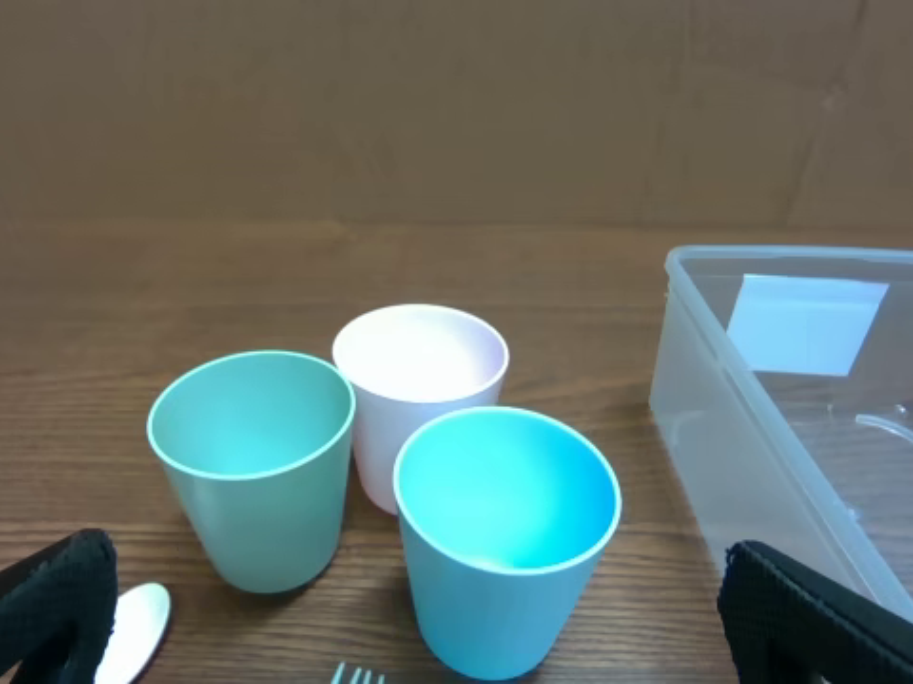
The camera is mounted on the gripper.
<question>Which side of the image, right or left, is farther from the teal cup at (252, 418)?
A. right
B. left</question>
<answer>A</answer>
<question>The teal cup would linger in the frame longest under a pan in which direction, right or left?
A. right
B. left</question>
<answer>B</answer>
